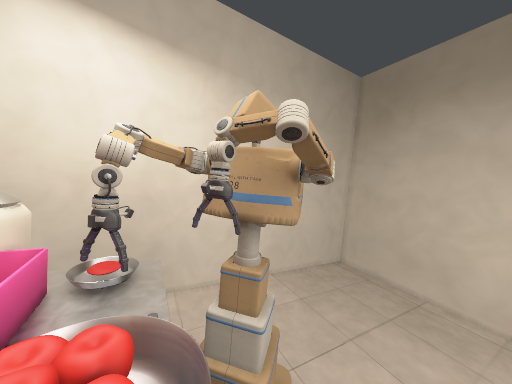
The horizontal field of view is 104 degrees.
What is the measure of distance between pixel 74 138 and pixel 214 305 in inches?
68.08

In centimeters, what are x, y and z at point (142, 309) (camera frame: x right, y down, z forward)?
(-31.7, 32.8, 55.9)

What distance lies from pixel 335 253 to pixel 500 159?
217.1 cm

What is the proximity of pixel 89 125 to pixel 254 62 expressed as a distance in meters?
1.758

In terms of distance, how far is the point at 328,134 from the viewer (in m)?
2.955

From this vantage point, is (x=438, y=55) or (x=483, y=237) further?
(x=438, y=55)

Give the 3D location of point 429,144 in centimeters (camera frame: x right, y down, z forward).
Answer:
(205.8, -56.3, 237.4)

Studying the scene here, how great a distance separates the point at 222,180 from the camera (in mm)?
598

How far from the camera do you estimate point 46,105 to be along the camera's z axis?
1504 mm

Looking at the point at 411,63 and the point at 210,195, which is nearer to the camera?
the point at 210,195

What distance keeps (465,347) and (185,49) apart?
3.612m

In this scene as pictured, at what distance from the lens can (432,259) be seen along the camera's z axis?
7.546ft

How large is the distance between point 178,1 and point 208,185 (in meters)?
2.263

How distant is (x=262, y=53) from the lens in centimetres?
231.7

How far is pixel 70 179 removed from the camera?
1610 mm

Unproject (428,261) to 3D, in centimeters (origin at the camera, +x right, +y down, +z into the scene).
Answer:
(200.9, 81.0, 233.1)

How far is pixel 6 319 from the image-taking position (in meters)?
0.408

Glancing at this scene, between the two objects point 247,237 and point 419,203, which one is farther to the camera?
point 419,203

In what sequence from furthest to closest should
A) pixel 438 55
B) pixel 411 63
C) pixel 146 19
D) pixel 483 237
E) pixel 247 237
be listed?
pixel 411 63
pixel 438 55
pixel 483 237
pixel 146 19
pixel 247 237

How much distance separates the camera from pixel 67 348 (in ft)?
0.864

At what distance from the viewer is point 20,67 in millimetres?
1422

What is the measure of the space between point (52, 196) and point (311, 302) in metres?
2.516

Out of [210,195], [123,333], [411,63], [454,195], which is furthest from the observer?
[411,63]
